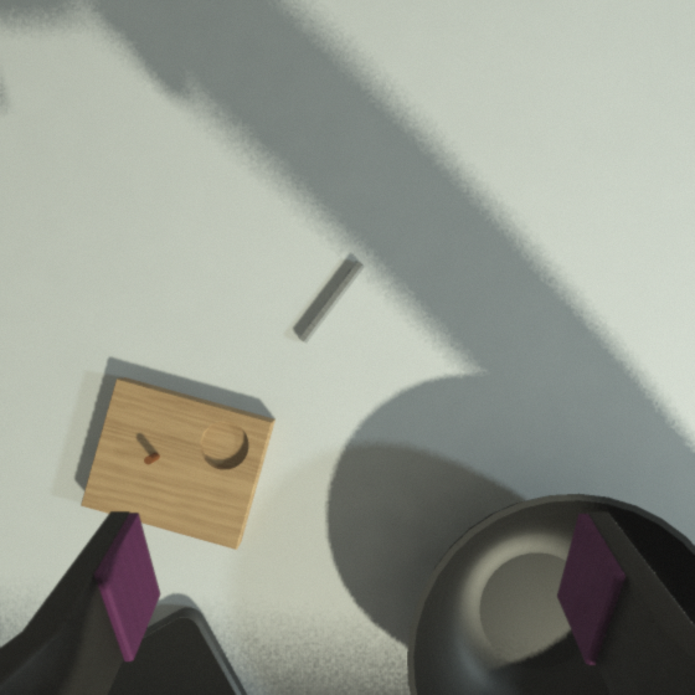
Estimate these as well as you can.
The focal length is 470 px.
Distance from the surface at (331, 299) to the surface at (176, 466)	5 inches
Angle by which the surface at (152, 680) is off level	0 deg
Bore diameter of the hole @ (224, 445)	1 inch
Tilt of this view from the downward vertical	1 deg
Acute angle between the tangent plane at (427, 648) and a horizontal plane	57 deg
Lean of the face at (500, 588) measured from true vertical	90 deg
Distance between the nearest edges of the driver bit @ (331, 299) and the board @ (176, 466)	2 inches
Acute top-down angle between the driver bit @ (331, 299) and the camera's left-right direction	53 deg
